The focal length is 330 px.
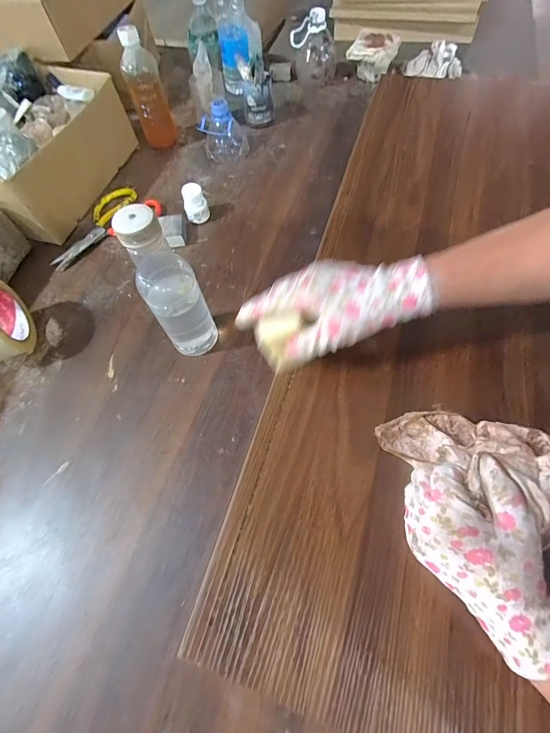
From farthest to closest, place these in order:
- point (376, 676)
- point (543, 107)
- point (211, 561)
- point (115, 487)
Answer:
point (543, 107), point (115, 487), point (211, 561), point (376, 676)

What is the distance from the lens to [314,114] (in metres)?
0.708

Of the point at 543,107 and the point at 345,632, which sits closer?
the point at 345,632

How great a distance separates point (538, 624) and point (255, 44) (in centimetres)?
106.3

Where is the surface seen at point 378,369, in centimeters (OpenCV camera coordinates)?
(12.0, 0.4, 38.4)

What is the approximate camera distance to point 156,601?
1.140ft

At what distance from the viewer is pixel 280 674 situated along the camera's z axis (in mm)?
267

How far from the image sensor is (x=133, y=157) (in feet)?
2.211

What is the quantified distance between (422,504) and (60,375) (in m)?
0.478

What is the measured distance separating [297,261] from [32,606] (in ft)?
1.797

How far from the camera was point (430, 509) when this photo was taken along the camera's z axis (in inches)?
10.21

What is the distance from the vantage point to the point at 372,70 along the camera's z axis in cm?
72.8

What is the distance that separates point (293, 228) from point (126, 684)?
62.1 cm

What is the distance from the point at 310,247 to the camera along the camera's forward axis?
1.824ft

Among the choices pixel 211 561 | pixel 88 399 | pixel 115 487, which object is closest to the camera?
pixel 211 561

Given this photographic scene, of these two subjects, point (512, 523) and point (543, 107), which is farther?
point (543, 107)

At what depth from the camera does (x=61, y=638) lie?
0.335 m

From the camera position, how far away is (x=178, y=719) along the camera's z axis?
0.303m

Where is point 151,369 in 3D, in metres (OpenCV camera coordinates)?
(-0.174, 0.004, 0.468)

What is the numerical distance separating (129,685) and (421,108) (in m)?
0.981

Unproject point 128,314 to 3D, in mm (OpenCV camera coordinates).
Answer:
(-223, -79, 510)

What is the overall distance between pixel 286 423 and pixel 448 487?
0.164 m

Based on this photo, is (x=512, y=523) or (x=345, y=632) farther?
(x=345, y=632)
